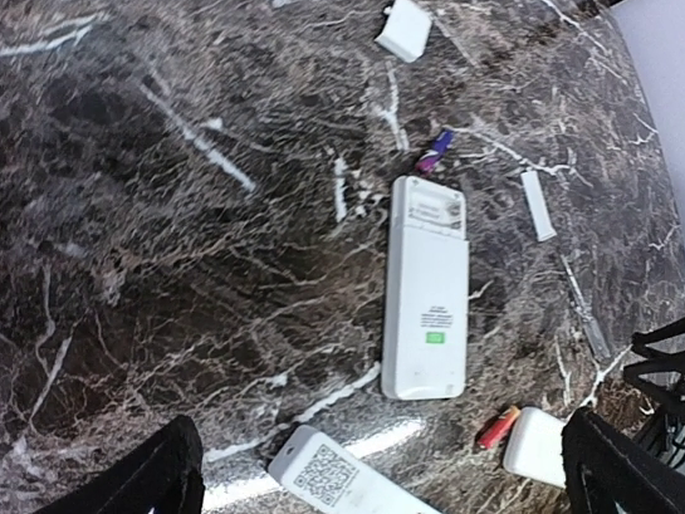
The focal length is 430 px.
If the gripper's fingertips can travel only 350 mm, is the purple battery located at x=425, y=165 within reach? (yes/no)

Yes

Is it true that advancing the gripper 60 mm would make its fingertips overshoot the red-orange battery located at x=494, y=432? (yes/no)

No

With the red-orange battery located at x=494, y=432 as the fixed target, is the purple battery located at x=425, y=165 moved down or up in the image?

Down

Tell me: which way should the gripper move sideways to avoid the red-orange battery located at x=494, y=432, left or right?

Left

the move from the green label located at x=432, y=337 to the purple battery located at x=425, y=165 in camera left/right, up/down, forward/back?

Left by 0 mm; up by 105 mm; forward by 40 mm

